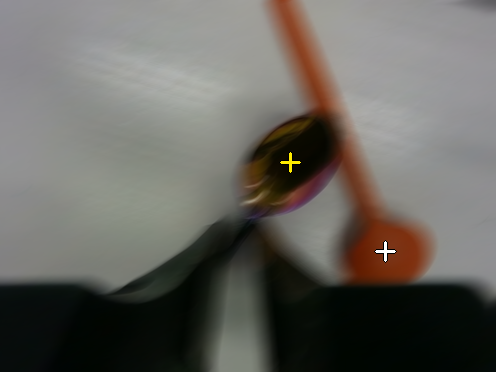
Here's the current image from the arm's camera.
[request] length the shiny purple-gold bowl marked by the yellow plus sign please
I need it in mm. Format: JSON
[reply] {"value_mm": 45}
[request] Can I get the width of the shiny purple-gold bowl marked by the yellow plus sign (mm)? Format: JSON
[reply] {"value_mm": 31}
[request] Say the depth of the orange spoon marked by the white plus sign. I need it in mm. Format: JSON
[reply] {"value_mm": 137}
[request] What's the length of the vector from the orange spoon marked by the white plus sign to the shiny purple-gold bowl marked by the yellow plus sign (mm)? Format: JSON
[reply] {"value_mm": 62}
